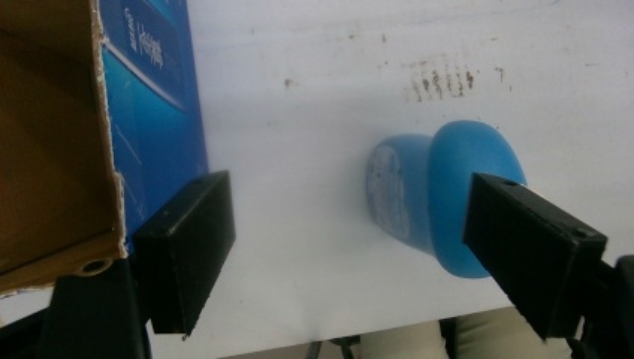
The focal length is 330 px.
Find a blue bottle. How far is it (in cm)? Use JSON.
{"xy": [420, 168], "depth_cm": 18.3}
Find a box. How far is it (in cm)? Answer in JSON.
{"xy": [66, 117], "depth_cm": 25.6}
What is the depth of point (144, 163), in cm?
17.8
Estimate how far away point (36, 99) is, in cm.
22.8
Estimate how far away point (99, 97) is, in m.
0.145
